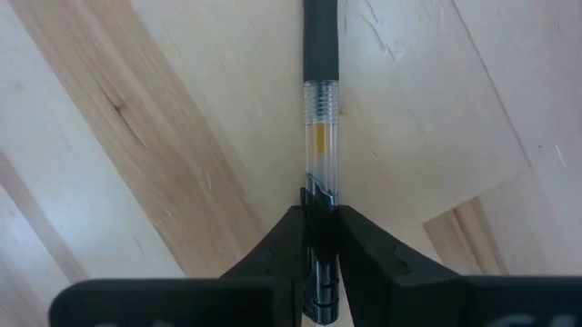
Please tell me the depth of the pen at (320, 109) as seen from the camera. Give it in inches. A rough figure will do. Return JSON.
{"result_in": 4}
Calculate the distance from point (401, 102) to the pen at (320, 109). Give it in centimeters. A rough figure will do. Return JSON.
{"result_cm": 3}
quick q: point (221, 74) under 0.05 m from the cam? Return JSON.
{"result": false}
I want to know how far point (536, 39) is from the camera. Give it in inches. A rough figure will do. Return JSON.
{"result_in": 4}
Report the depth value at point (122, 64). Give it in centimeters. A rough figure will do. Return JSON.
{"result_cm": 10}
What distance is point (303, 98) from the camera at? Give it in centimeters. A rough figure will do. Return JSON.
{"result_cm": 10}
